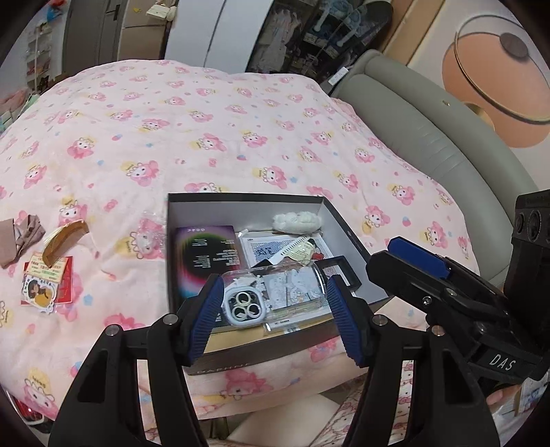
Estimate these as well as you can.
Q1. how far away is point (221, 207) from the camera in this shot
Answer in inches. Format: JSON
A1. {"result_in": 13.5}

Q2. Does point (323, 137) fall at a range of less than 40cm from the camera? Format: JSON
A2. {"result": false}

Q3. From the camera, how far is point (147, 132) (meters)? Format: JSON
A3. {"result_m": 0.484}

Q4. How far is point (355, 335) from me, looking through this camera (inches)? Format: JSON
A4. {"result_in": 2.9}

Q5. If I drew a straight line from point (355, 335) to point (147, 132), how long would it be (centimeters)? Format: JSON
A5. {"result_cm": 64.4}

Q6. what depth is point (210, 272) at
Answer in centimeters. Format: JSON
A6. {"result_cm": 29.2}

